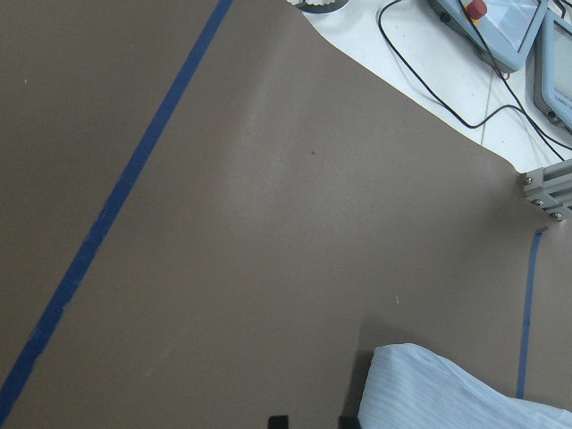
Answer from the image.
Q: the depth at the surface at (33, 353)? (Unit: metres)
A: 0.236 m.
Q: What depth would a depth sensor at the camera report for the surface at (382, 231)? (Unit: metres)
A: 0.369 m.
Q: Camera-to-surface at (137, 155) range? (Unit: metres)
A: 0.289 m.
Q: What is the depth value of the surface at (489, 179)? (Unit: metres)
A: 0.448 m.
Q: How far away from the viewer does the surface at (364, 197) sit? (Unit: metres)
A: 0.369 m.
Q: Range to the surface at (262, 388)? (Unit: metres)
A: 0.288 m.
Q: Checking: how far is the surface at (382, 231) from the surface at (137, 155)? (Unit: metres)
A: 0.213 m.
